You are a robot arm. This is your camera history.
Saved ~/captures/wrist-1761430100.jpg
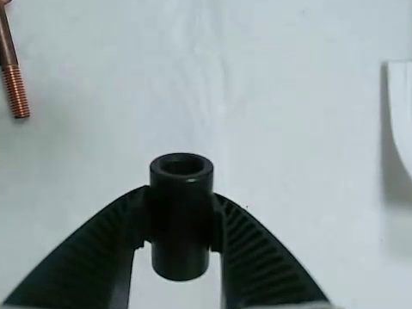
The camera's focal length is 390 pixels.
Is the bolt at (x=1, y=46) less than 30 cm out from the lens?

Yes

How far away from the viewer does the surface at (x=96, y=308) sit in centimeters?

From the viewpoint of this photo, the surface at (x=96, y=308) is 8.2 cm away.

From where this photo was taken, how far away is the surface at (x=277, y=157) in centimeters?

The distance between the lens and the surface at (x=277, y=157) is 23.6 cm.

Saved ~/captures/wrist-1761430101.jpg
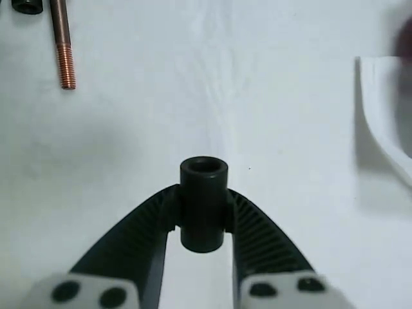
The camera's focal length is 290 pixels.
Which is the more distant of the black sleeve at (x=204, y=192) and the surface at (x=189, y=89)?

Between the black sleeve at (x=204, y=192) and the surface at (x=189, y=89), the one lying at greater depth is the surface at (x=189, y=89).

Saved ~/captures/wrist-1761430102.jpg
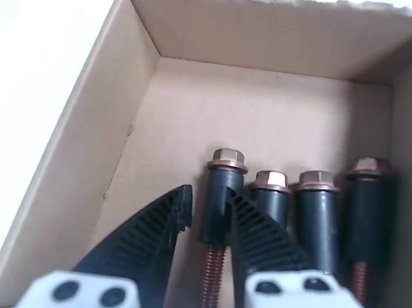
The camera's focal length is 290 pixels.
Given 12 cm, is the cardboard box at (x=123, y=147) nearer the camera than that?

No

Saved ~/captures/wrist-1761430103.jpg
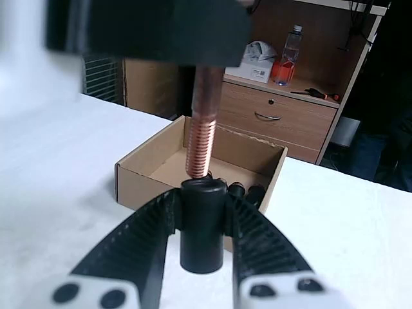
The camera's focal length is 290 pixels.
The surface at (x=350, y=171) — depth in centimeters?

The surface at (x=350, y=171) has a depth from the camera of 127.7 cm.

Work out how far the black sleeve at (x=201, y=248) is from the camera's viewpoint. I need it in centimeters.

The black sleeve at (x=201, y=248) lies at roughly 12.3 cm from the camera.

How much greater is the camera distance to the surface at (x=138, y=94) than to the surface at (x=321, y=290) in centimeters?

The distance from the camera to the surface at (x=138, y=94) exceeds that to the surface at (x=321, y=290) by 118.0 cm.

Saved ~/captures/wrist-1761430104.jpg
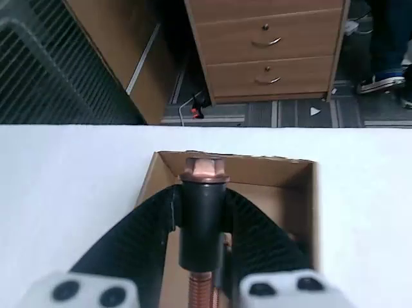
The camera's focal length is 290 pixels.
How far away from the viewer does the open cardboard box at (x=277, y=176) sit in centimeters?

The estimated depth of the open cardboard box at (x=277, y=176) from the camera is 28.1 cm.

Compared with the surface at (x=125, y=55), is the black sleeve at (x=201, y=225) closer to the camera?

Yes

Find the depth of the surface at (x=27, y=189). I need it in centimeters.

Along the camera's viewing axis, the surface at (x=27, y=189) is 36.3 cm out.

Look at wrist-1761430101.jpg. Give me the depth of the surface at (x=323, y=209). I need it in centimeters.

The surface at (x=323, y=209) sits 22.6 cm from the camera.

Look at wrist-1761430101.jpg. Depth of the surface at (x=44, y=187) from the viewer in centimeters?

The depth of the surface at (x=44, y=187) is 20.0 cm.

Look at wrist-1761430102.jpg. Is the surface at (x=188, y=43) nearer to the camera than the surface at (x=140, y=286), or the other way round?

Between the surface at (x=140, y=286) and the surface at (x=188, y=43), the one that comes first in depth is the surface at (x=140, y=286).

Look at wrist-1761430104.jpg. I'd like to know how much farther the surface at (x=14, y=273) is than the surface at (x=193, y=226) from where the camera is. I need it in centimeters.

The range offset of the surface at (x=14, y=273) beyond the surface at (x=193, y=226) is 17.6 cm.

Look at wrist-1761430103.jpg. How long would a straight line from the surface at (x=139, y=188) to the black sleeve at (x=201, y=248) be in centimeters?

The segment joining the surface at (x=139, y=188) and the black sleeve at (x=201, y=248) has a length of 18.0 cm.

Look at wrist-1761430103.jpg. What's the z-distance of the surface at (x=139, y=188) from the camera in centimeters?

The picture puts the surface at (x=139, y=188) at a depth of 29.0 cm.

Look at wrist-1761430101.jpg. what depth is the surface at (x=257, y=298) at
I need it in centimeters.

Relative to the camera, the surface at (x=257, y=298) sits at a depth of 7.2 cm.

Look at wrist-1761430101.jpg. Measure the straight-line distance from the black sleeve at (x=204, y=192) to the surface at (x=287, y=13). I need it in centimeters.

From the black sleeve at (x=204, y=192) to the surface at (x=287, y=13) it is 17.4 cm.

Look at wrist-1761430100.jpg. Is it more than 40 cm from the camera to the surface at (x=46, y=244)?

No

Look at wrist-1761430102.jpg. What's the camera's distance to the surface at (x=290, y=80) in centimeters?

The range from the camera to the surface at (x=290, y=80) is 16.9 cm.

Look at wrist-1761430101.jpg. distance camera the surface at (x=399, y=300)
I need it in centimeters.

The camera sees the surface at (x=399, y=300) at a depth of 23.2 cm.

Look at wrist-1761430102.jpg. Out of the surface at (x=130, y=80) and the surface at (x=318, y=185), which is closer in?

Between the surface at (x=318, y=185) and the surface at (x=130, y=80), the nearer to the camera turns out to be the surface at (x=318, y=185).

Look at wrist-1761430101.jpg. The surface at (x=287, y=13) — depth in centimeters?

Seen from the camera, the surface at (x=287, y=13) lies at a depth of 22.5 cm.

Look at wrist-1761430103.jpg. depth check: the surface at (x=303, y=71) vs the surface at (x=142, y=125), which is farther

Between the surface at (x=303, y=71) and the surface at (x=142, y=125), the more distant from the lens is the surface at (x=303, y=71).

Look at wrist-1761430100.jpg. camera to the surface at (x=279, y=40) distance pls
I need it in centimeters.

From the look of it, the surface at (x=279, y=40) is 23.4 cm from the camera.

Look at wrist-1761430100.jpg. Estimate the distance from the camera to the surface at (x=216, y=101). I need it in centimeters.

Seen from the camera, the surface at (x=216, y=101) lies at a depth of 23.1 cm.

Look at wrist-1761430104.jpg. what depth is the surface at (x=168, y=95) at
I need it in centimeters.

From where the picture was taken, the surface at (x=168, y=95) is about 148.9 cm away.

